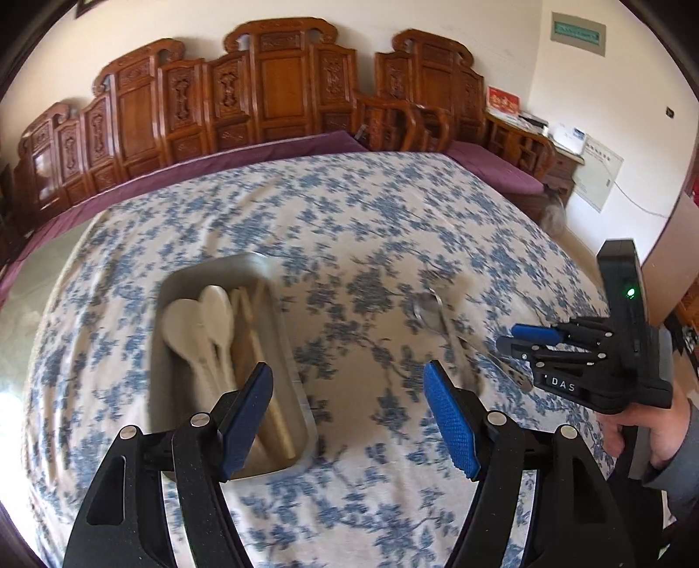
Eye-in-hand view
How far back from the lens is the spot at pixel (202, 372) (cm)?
Approximately 20.6 centimeters.
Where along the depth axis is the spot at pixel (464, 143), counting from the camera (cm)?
I'd estimate 116.7 centimeters.
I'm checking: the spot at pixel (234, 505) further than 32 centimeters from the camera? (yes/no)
No.
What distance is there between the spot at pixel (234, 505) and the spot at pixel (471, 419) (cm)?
The distance is about 19.3 centimeters.
